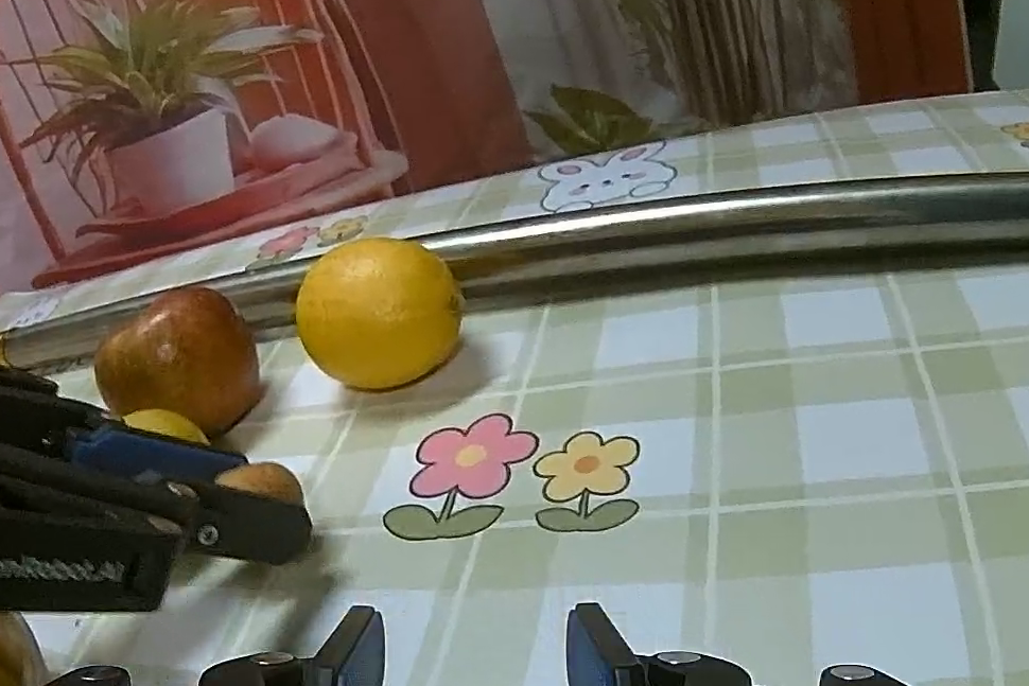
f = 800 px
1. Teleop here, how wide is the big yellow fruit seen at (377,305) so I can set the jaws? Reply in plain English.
The true width of the big yellow fruit seen at (377,305) is 60 mm.
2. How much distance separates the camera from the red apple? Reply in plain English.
From the lens, the red apple is about 283 mm away.
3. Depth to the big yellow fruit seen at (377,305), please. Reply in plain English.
Measured from the camera, the big yellow fruit seen at (377,305) is 265 mm away.
